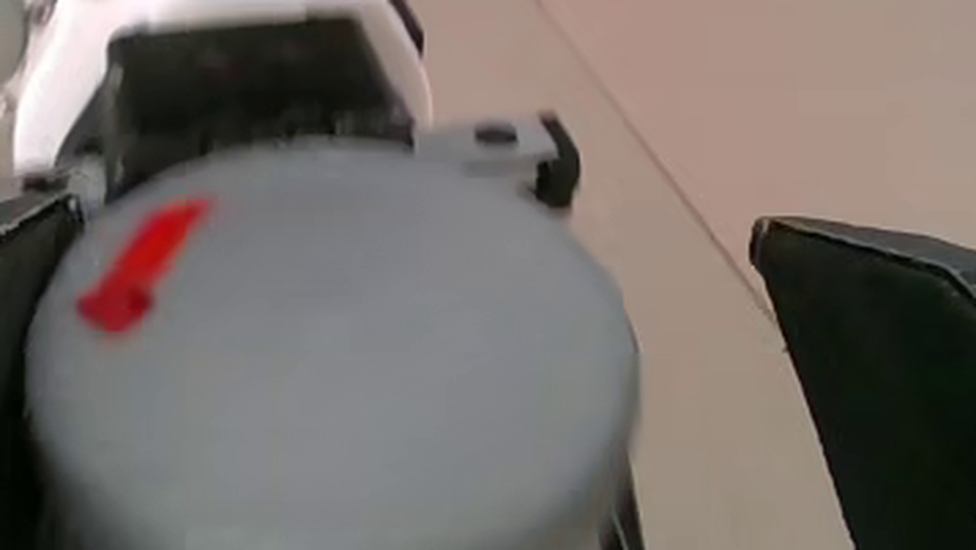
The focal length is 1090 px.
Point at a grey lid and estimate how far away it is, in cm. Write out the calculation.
Location: (375, 378)
Edges: (34, 411), (626, 324)
Size in pixels = sqrt((626 - 34)^2 + (411 - 324)^2) = 598 px
Real size: about 4.5 cm
Distance = focal length * real size / size in pixels = 1090 * 4.5 / 598 = 8.2 cm
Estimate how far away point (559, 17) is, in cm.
60.5
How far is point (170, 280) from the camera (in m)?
0.086
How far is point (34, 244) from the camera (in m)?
0.086
